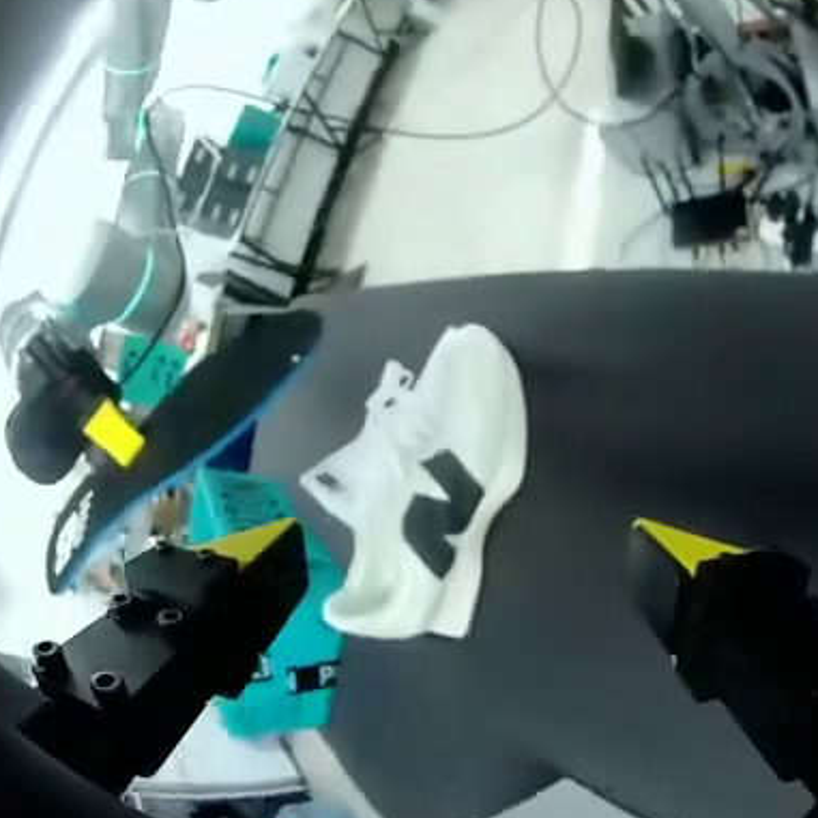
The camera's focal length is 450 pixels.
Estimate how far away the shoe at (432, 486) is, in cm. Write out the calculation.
True span ≈ 14.0 cm
Opposite edges: (338, 453), (500, 511)
Span in the image = sqrt((500 - 338)^2 + (511 - 453)^2) = 172 px
Distance from the camera = focal length * true span / span in the image = 450 * 14.0 / 172 = 36.6 cm
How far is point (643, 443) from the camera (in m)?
0.294
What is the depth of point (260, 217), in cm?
294.9
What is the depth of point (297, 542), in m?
0.098
